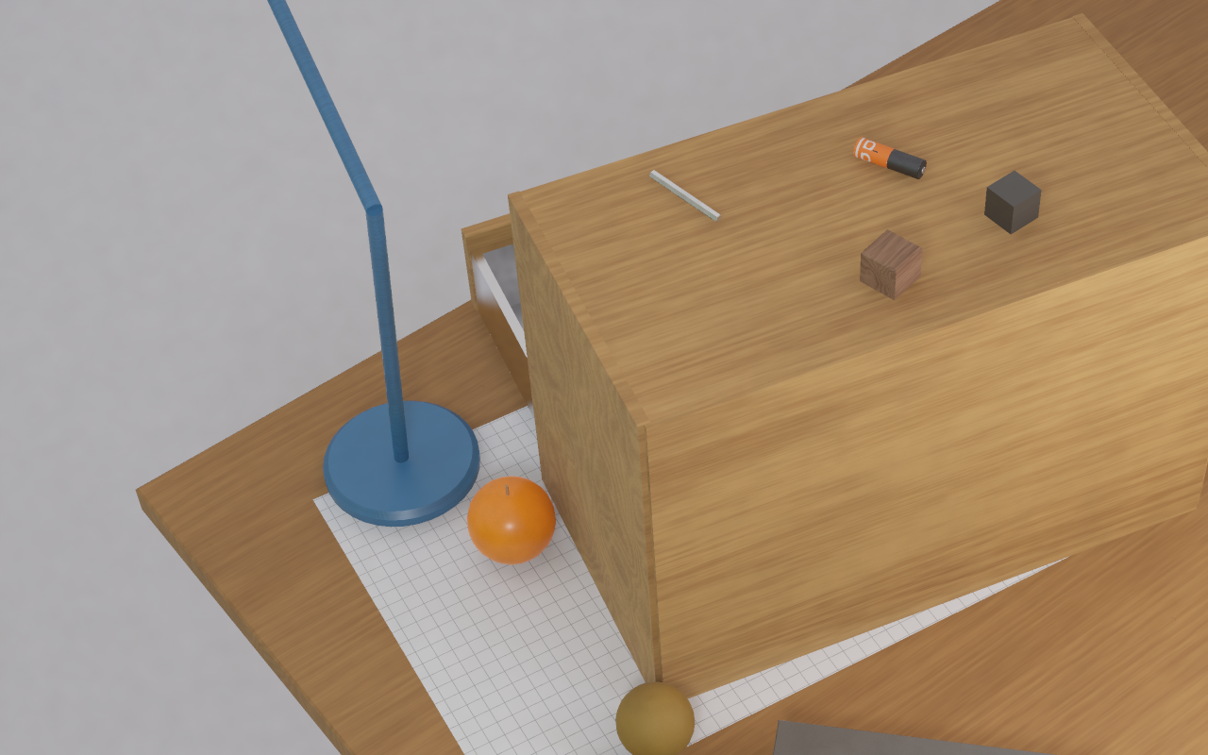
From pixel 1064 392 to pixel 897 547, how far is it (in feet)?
0.542

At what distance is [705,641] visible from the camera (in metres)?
1.605

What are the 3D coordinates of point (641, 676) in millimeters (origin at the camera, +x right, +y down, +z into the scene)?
(28, 221, 1664)

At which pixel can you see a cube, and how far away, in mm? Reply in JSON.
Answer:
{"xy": [1013, 202], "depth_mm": 1498}

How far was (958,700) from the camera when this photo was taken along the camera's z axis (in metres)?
1.634

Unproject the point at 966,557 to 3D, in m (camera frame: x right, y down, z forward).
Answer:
(0.268, 0.133, 1.661)

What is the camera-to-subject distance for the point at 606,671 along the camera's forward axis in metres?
1.668

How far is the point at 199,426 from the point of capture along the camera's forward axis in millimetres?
3072

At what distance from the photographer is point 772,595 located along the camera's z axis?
5.240 feet

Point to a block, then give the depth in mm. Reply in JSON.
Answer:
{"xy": [891, 264], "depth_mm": 1461}

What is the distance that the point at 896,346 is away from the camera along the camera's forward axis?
1455mm

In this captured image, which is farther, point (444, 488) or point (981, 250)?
point (444, 488)

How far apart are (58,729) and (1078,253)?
5.483 feet

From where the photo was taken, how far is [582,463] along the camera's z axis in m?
1.620

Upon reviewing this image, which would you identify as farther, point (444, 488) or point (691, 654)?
point (444, 488)

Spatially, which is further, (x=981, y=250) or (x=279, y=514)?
(x=279, y=514)

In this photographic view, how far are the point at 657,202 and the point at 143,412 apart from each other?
1.687m

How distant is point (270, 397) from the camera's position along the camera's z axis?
3099 mm

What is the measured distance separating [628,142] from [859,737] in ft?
6.381
